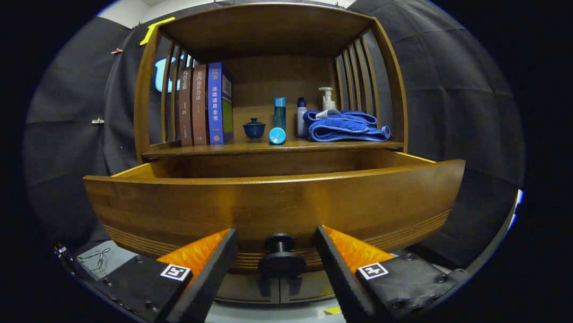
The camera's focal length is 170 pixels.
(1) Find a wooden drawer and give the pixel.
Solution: (272, 204)
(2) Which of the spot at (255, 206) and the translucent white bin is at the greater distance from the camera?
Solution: I don't see the translucent white bin anywhere in the frame.
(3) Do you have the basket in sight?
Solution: No
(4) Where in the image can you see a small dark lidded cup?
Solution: (254, 129)
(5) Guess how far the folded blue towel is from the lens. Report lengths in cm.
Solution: I'd say 34.3 cm.
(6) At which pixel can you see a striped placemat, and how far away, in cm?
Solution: I can't answer that: there isn't a striped placemat in the photo.
